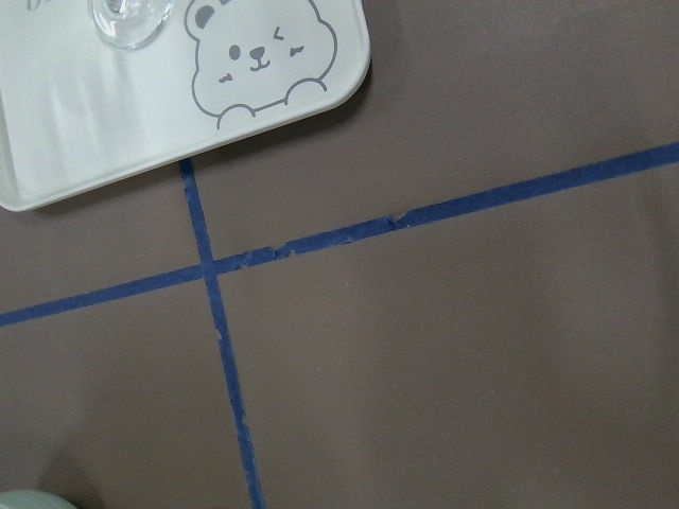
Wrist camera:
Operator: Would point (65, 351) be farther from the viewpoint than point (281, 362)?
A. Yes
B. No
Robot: A. Yes
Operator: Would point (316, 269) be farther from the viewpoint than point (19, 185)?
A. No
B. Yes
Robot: A. No
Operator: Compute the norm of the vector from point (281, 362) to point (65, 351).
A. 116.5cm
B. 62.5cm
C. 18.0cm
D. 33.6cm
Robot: C. 18.0cm
